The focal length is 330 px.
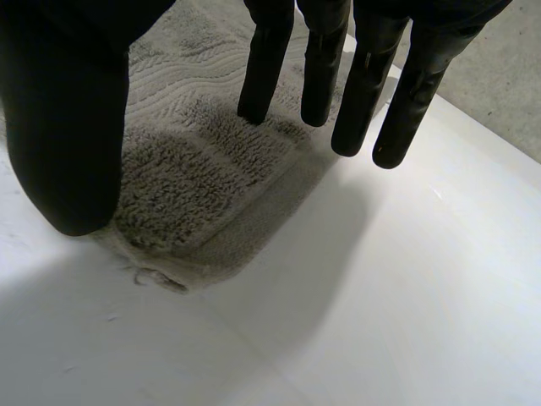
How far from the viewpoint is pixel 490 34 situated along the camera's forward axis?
1.514 feet

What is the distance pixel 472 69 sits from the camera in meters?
0.488

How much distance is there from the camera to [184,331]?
0.592ft

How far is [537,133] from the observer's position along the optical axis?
0.475 m

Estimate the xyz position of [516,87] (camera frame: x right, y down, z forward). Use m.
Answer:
(0.353, -0.160, 0.469)

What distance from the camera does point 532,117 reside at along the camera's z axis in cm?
47.1

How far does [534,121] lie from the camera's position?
47.2 centimetres

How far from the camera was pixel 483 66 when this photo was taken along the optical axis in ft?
1.571

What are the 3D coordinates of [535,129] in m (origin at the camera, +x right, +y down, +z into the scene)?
(0.386, -0.101, 0.475)

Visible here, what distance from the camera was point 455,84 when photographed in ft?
1.659

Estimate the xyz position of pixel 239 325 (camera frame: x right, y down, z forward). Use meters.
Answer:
(-0.016, 0.072, 0.192)

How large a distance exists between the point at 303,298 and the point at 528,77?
0.477 m

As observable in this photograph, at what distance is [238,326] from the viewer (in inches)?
7.54

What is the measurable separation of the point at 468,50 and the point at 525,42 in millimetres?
65
